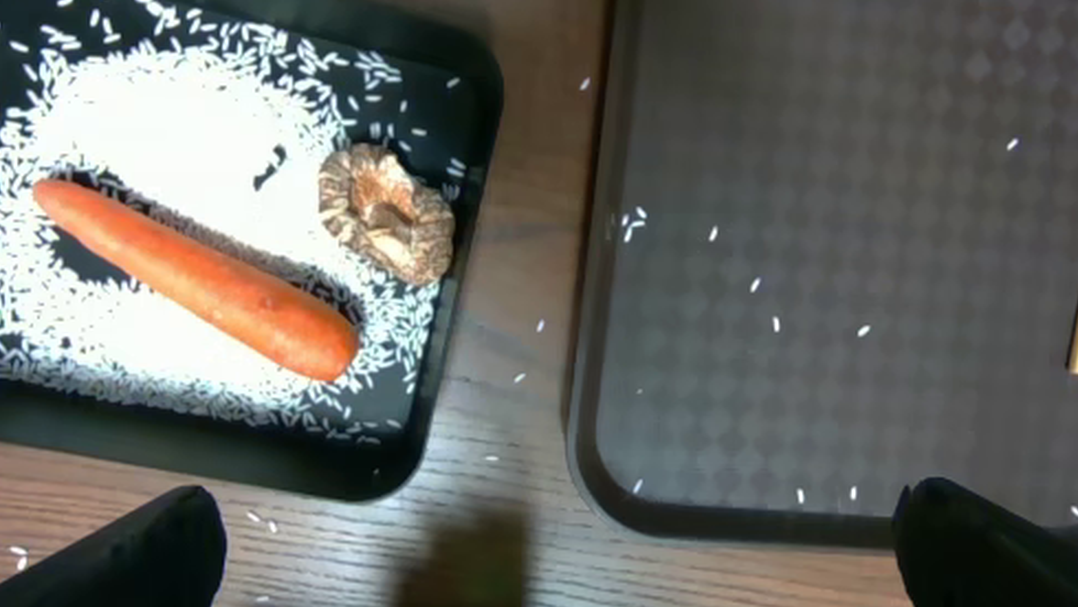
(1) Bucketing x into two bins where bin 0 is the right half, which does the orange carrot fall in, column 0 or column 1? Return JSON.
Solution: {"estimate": "column 1"}
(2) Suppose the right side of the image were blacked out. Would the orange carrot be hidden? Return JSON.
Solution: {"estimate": "no"}
